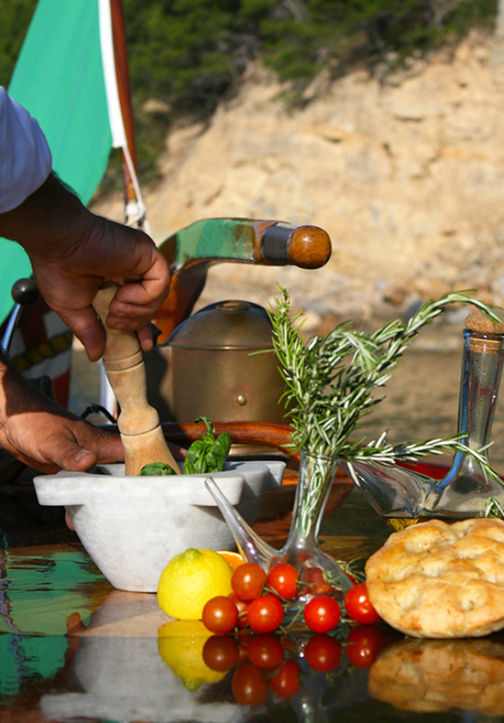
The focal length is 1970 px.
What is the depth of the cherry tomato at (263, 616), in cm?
170.9
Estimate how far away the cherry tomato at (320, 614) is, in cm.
170.9
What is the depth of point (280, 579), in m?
1.73
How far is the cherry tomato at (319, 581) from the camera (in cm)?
175.6
